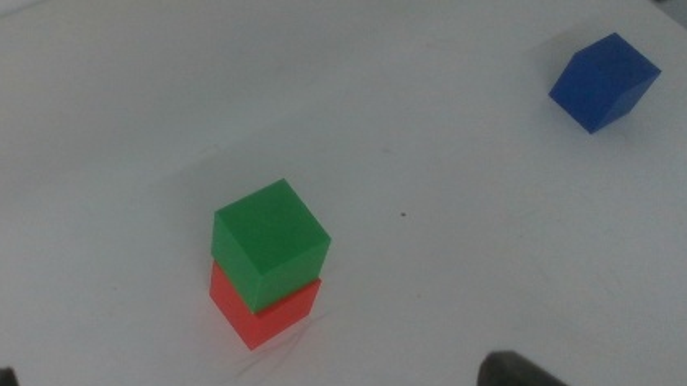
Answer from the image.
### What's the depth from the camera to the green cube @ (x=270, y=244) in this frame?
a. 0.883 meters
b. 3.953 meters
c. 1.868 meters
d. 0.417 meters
d. 0.417 meters

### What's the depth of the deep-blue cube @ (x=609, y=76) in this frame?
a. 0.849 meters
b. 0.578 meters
b. 0.578 meters

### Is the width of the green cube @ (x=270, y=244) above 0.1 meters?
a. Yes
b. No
b. No

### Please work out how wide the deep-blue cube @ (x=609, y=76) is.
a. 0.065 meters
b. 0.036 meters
a. 0.065 meters

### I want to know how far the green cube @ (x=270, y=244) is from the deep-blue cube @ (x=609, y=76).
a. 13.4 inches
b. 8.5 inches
a. 13.4 inches

